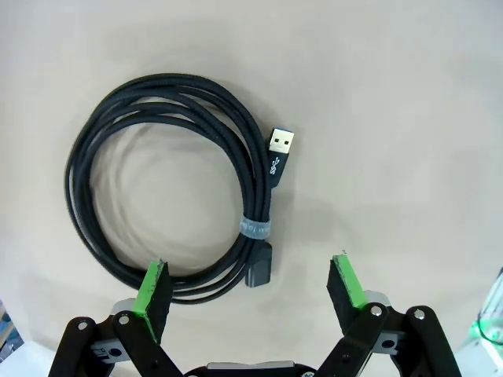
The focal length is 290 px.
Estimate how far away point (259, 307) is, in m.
0.208
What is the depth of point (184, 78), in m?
0.150
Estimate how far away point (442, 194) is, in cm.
16.0
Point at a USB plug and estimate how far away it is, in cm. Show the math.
Pixel: (280, 141)
Opposite edges: (270, 178), (284, 130)
Span in pixels = √((284 − 270)² + (178 − 130)²) = 50 px
Real span ≈ 2.9 cm
Distance = focal length × real span ÷ span in pixels = 290 × 2.9 ÷ 50 = 16.8 cm
